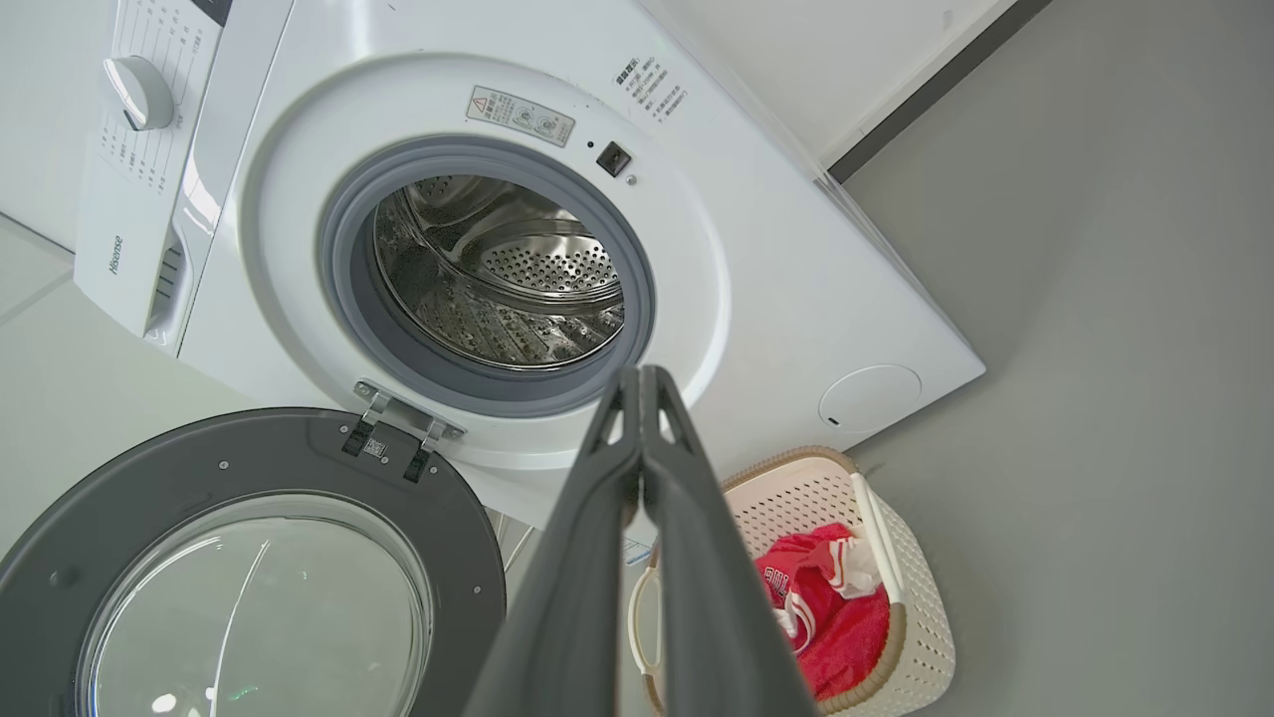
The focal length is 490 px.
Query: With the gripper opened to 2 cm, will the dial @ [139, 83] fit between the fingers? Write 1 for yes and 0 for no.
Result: 0
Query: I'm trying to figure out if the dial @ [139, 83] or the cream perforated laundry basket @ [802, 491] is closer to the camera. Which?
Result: the dial
